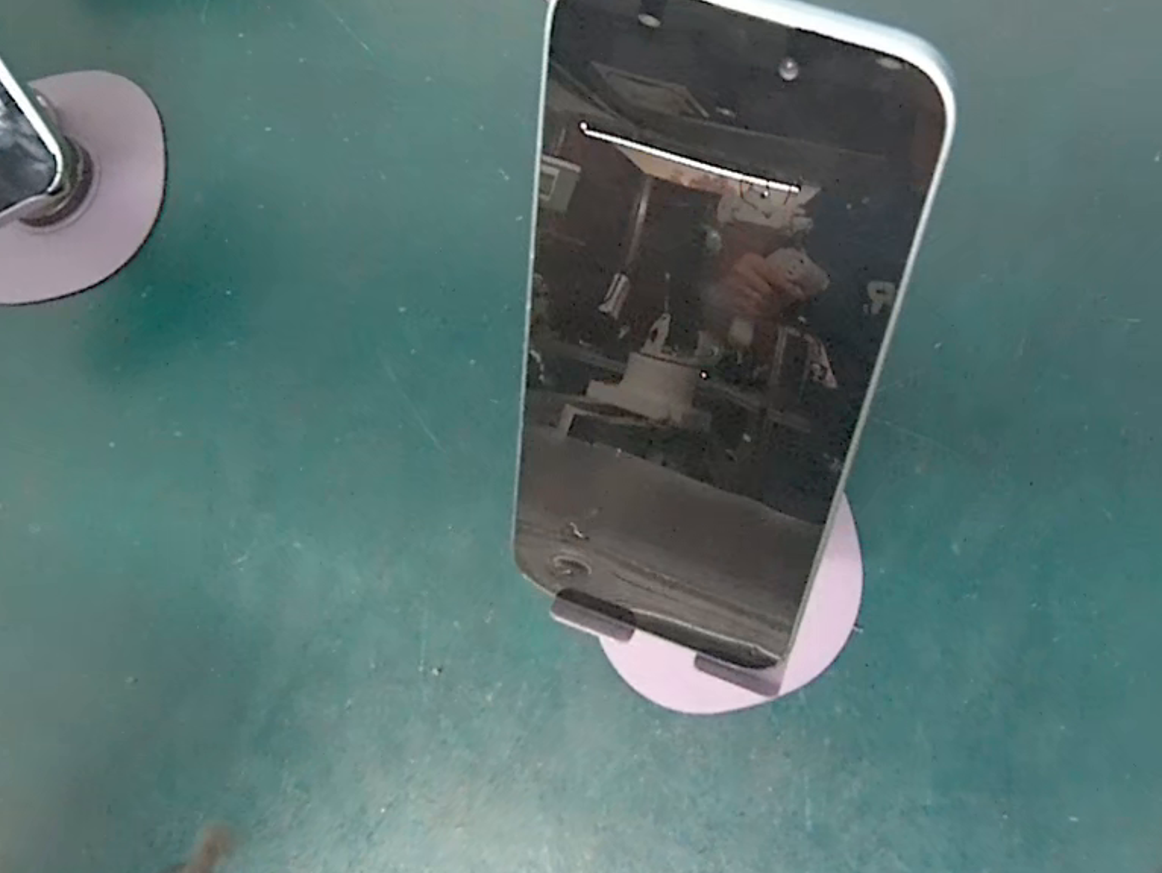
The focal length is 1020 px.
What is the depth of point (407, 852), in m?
0.29
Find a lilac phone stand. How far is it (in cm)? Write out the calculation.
Pixel: (28, 263)
Edge pixels: (22, 303), (127, 78)
Size in pixels = √((127 − 22)² + (303 − 78)²) = 248 px
Actual size ≈ 8.4 cm
Depth = focal length × actual size ÷ size in pixels = 1020 × 8.4 ÷ 248 = 34.5 cm
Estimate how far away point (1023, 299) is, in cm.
32.5
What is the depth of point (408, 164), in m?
0.36
